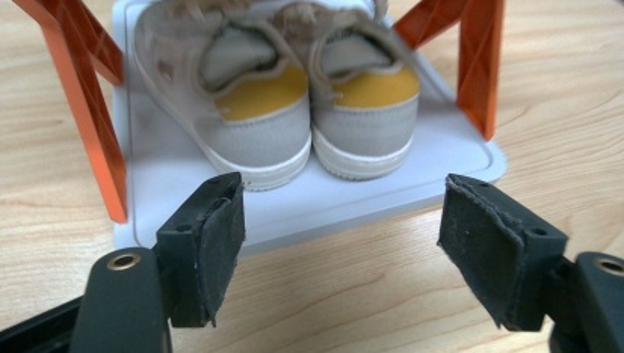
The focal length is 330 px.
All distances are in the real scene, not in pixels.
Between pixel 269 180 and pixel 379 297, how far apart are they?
0.283 ft

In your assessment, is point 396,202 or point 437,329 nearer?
point 437,329

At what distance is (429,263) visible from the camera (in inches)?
7.26

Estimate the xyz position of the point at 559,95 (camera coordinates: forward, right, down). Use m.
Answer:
(0.289, 0.220, -0.072)

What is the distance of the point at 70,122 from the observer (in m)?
0.213

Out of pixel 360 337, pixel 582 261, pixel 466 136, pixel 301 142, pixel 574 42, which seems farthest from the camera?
pixel 574 42

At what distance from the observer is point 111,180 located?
0.516 ft

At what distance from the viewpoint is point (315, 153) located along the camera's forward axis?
21.2 cm

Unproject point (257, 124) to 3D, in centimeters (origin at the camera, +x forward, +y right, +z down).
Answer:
(15.7, -2.6, -2.5)

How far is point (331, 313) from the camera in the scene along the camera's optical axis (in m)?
0.164

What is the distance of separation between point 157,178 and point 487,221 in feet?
0.555

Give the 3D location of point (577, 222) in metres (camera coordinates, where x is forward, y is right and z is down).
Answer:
(0.211, 0.172, 0.030)

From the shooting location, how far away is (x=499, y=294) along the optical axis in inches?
3.01

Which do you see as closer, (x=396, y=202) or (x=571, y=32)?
(x=396, y=202)

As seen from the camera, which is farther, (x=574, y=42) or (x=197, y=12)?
(x=574, y=42)

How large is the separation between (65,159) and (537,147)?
1.066 ft

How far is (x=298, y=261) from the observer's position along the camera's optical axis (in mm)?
177

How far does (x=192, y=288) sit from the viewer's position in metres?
0.067

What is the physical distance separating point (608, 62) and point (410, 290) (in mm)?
341

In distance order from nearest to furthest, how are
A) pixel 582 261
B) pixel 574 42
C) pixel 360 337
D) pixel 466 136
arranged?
pixel 582 261, pixel 360 337, pixel 466 136, pixel 574 42

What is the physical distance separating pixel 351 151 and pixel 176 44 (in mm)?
110

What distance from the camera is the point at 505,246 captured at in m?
0.074

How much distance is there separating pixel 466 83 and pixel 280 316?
198 mm
